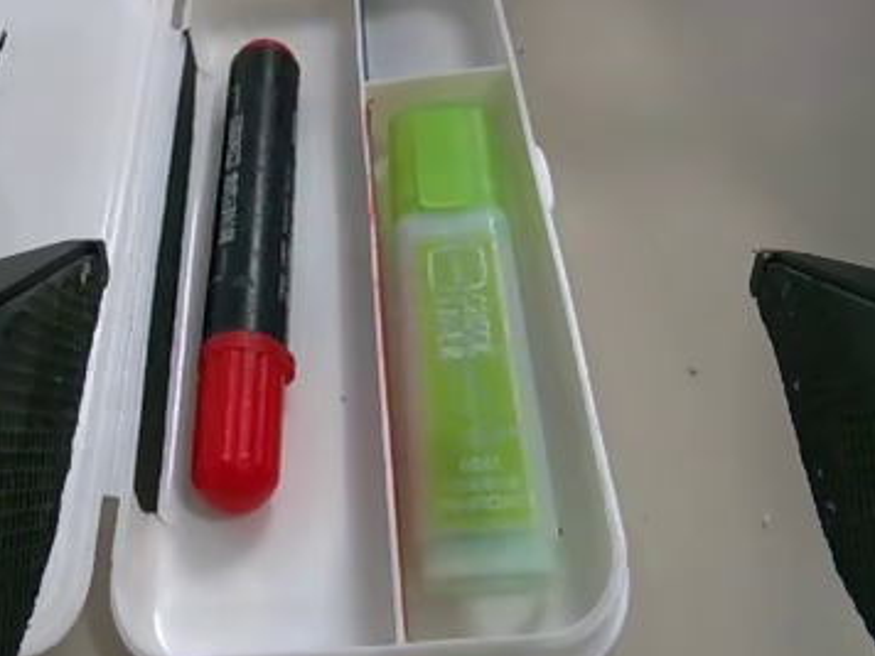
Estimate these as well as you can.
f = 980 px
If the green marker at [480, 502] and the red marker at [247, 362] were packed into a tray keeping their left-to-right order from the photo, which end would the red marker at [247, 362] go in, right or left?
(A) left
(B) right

(A)

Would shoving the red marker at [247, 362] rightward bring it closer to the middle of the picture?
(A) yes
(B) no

(A)

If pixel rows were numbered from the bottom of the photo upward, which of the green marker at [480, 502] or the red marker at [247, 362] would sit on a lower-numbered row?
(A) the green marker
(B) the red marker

(A)

